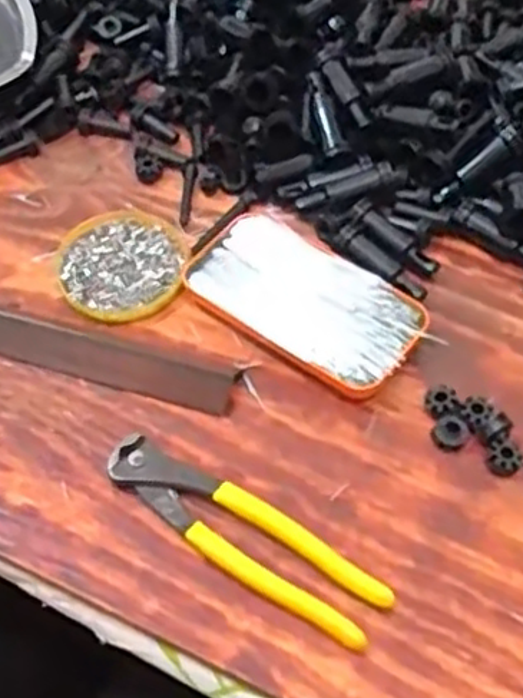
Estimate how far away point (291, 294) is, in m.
0.538
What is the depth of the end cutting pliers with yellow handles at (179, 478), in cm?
46.7
